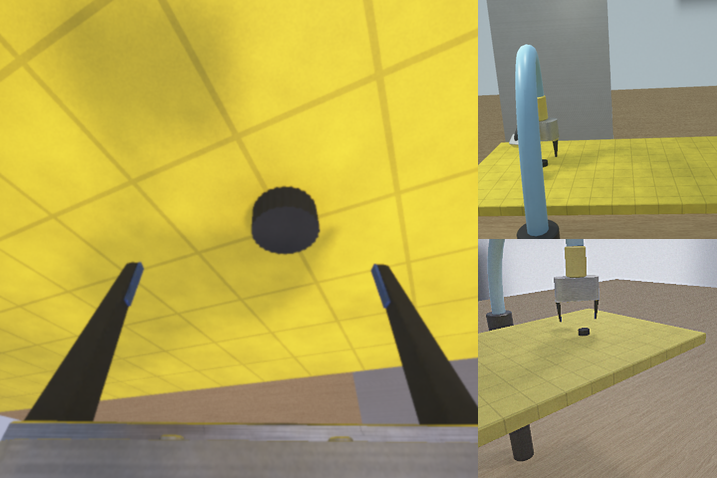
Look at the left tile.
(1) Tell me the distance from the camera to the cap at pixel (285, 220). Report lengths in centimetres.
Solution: 12.9 cm
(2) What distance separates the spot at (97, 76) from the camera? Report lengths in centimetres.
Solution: 10.5 cm
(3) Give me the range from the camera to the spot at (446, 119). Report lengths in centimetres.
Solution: 10.3 cm
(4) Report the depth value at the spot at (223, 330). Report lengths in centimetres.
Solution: 25.2 cm
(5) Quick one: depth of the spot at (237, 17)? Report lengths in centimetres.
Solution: 8.7 cm
